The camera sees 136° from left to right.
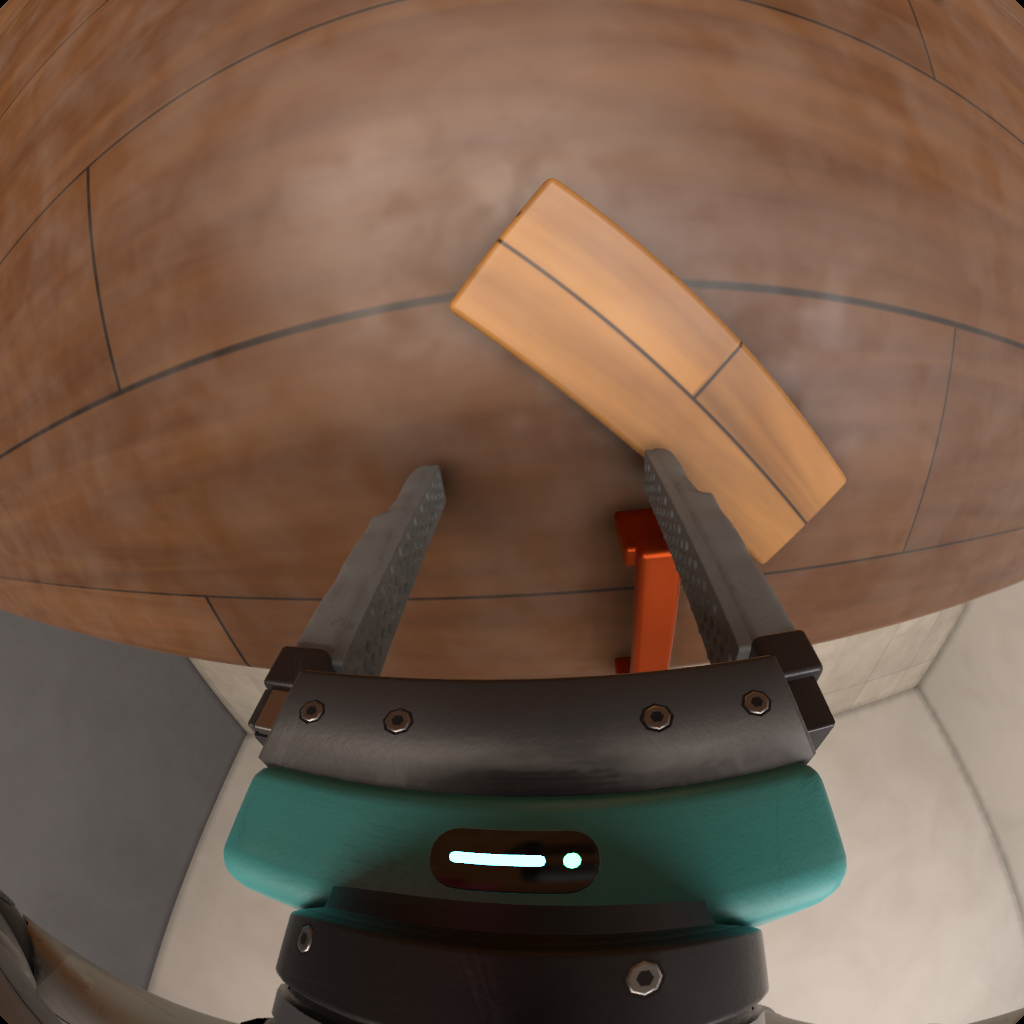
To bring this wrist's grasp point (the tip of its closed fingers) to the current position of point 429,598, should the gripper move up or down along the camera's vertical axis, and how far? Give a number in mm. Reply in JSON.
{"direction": "down", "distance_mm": 58}

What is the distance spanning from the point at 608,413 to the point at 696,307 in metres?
0.051

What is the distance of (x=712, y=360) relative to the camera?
0.456 feet

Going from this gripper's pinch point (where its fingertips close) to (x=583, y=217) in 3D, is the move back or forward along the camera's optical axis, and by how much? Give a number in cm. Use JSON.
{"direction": "back", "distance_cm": 4.9}

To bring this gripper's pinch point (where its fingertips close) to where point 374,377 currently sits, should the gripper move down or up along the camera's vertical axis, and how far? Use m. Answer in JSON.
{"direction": "up", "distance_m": 0.039}

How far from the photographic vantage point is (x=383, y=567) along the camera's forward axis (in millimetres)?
110

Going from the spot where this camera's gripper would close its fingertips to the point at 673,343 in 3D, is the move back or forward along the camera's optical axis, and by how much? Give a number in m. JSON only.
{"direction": "back", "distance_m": 0.030}

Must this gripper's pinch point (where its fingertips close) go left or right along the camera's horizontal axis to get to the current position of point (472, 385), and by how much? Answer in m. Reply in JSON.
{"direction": "left", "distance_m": 0.027}

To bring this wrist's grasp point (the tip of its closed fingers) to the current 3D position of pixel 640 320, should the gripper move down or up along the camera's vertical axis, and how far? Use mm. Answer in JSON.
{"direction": "up", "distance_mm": 52}

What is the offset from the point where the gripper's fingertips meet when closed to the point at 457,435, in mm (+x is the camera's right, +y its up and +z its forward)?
(-34, 17, 5)

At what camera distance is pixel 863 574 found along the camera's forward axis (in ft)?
0.650

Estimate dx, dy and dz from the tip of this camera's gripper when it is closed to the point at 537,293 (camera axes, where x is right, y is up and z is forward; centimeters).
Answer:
(-0.3, 5.9, -3.5)

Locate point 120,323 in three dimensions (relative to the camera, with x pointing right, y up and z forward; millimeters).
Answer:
(-203, 98, 143)

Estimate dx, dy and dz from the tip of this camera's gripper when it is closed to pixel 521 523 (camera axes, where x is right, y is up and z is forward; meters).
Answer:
(-0.008, -0.019, 0.024)

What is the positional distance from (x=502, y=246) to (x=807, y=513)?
0.170 metres

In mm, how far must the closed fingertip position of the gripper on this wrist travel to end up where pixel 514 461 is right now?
16

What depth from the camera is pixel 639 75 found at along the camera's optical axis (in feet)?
0.312

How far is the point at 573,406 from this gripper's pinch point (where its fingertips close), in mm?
30

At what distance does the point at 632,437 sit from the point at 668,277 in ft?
0.199

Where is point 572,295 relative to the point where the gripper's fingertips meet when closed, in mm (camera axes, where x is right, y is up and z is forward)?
(8, 58, -35)
